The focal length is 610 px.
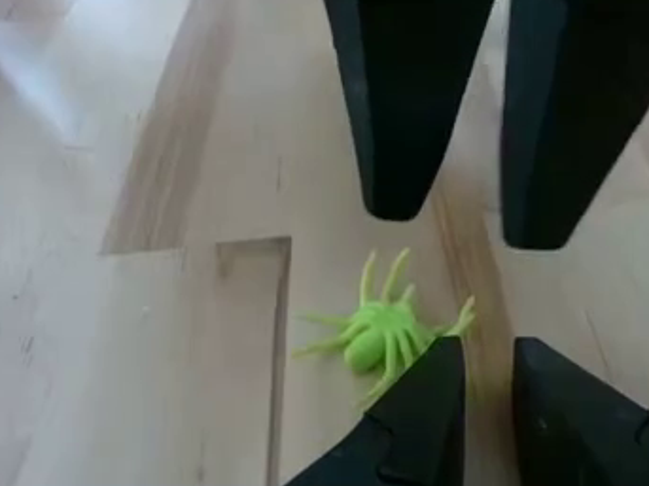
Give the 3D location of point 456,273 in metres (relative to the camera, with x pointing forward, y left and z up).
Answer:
(0.123, -0.027, -0.006)

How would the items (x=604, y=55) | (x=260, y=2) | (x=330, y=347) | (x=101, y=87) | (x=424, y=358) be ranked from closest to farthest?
(x=604, y=55) → (x=424, y=358) → (x=330, y=347) → (x=101, y=87) → (x=260, y=2)

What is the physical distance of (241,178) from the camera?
0.156 m

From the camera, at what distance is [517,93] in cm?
8.1

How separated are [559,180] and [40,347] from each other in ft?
0.337

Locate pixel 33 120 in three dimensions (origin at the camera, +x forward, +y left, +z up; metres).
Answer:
(0.189, 0.080, 0.034)

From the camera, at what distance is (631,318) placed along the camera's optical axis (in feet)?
0.353

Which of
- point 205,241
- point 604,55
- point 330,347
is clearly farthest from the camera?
point 205,241

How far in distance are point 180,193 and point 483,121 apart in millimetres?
78

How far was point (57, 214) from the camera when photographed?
15.7cm

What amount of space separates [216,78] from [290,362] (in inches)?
4.21

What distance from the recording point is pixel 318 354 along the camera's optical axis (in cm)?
11.6

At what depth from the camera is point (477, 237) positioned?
12.9 centimetres

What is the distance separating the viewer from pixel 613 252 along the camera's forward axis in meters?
0.120

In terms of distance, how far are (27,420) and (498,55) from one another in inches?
5.90

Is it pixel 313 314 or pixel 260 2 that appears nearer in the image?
pixel 313 314

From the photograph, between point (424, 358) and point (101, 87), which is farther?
point (101, 87)

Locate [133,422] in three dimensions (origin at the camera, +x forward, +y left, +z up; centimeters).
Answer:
(11.3, 3.3, -3.1)

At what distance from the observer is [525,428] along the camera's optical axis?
0.294 feet

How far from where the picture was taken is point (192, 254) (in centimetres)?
14.0

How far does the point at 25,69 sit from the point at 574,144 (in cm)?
18.8

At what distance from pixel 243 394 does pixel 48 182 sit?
3.44 inches

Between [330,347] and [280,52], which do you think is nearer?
[330,347]
